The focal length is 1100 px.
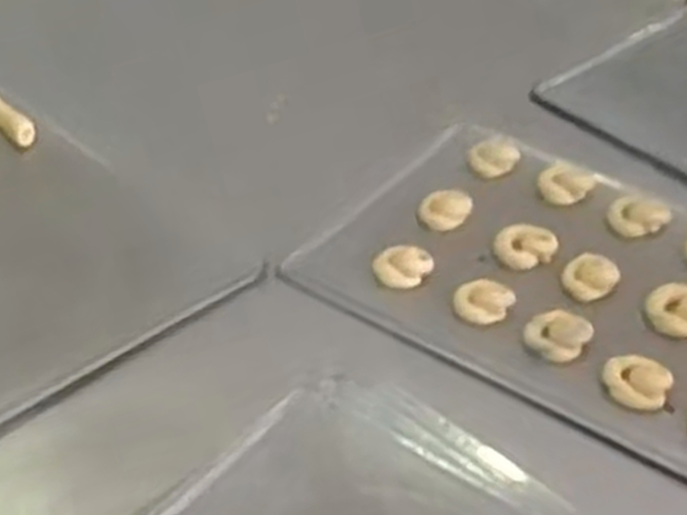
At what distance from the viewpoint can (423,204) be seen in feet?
3.58

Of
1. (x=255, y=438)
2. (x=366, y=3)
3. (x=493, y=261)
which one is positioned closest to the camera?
(x=255, y=438)

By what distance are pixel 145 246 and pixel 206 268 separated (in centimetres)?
7.1

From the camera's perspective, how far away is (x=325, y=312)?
0.97 metres

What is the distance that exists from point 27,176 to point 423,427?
54.8cm

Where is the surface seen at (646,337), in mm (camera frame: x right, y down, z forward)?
(274, 72, 985)

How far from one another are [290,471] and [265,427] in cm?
4.9

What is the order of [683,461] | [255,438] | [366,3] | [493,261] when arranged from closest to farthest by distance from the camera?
[255,438]
[683,461]
[493,261]
[366,3]

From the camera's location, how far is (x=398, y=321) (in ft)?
3.18

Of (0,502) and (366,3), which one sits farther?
(366,3)

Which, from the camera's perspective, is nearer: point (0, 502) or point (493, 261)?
point (0, 502)

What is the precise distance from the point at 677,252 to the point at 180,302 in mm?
483

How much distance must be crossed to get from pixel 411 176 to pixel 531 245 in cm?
14.1

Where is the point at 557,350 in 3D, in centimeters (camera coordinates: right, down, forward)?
(18.5, 8.0, 94.4)

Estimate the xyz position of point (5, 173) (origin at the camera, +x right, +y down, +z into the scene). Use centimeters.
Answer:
(-34.6, -8.5, 113.7)

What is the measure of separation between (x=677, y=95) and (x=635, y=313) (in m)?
0.42

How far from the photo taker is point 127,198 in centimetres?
110.9

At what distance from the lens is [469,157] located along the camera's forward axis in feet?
3.80

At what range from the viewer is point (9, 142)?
46.09 inches

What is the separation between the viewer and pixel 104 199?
1.11 m

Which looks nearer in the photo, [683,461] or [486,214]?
[683,461]

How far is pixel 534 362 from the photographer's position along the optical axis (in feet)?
3.10

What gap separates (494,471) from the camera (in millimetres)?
779
